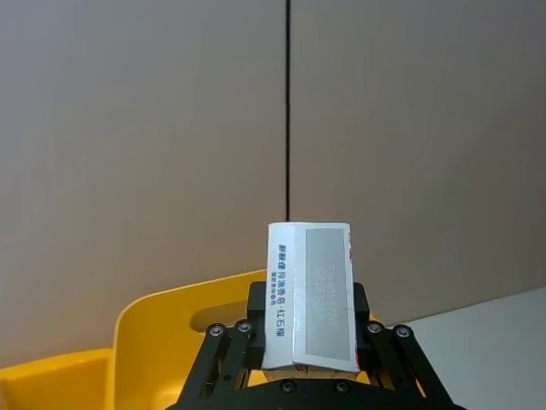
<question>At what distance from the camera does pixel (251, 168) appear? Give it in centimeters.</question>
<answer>33.9 centimeters</answer>
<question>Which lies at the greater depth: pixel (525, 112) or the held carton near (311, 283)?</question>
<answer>pixel (525, 112)</answer>
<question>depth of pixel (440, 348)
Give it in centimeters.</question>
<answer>45.1 centimeters</answer>
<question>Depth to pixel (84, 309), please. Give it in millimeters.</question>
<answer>352 millimeters</answer>
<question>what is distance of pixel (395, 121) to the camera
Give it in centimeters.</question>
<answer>35.9 centimeters</answer>
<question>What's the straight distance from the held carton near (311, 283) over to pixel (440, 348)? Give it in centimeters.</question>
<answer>37.5 centimeters</answer>
